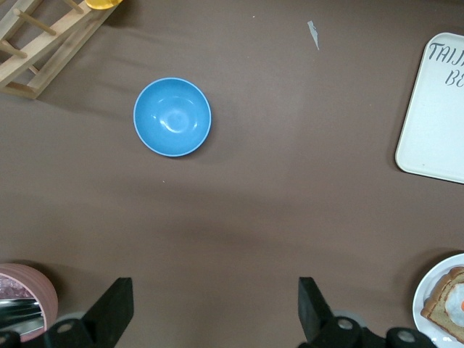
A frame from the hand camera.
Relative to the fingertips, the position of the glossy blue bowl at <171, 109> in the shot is higher.
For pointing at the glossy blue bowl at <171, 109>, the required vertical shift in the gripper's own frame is up.
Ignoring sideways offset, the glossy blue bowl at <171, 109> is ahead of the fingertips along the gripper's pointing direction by 15 inches.
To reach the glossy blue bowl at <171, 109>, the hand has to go left.
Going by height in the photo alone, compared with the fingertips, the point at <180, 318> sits lower.
